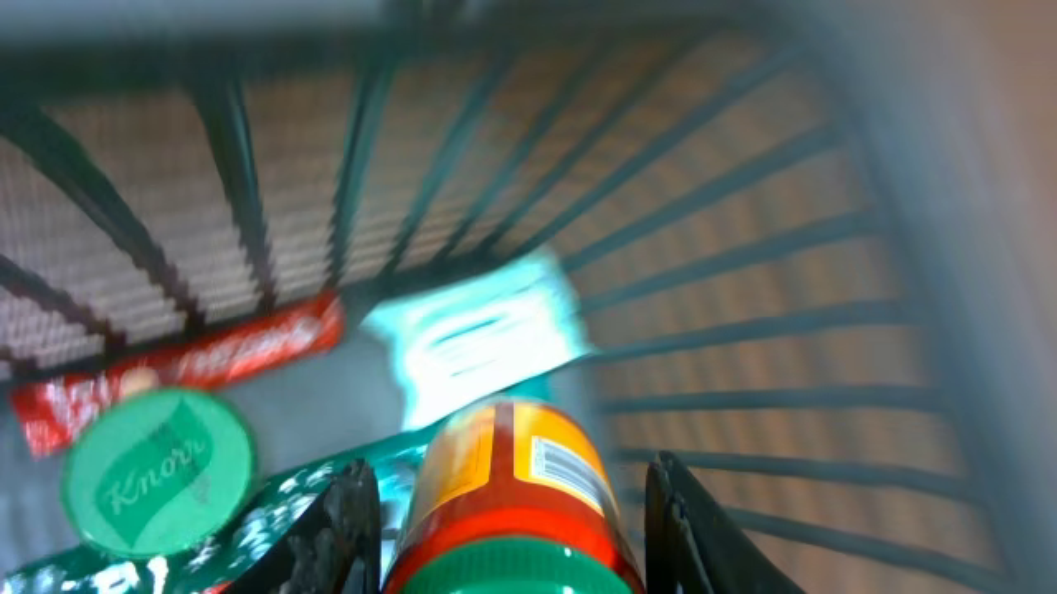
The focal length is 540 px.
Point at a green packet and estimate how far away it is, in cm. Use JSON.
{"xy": [218, 563], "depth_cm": 27.1}
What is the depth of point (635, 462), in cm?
35.2
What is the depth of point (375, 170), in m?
0.191
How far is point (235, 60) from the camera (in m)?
0.113
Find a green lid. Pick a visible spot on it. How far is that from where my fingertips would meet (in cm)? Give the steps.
Where the fingertips would meet: pixel (524, 487), depth ≈ 9.5 cm
Green lid: pixel (159, 462), depth ≈ 21.0 cm
Forward = object depth - fingertip depth = 21.0 - 9.5 = 11.5 cm
Right of the fingertips ≈ -14.5 cm
Down from the fingertips ≈ 3.1 cm
Straight-line distance = √(forward² + right² + down²) = √(11.5² + (-14.5)² + 3.1²) = 18.8 cm
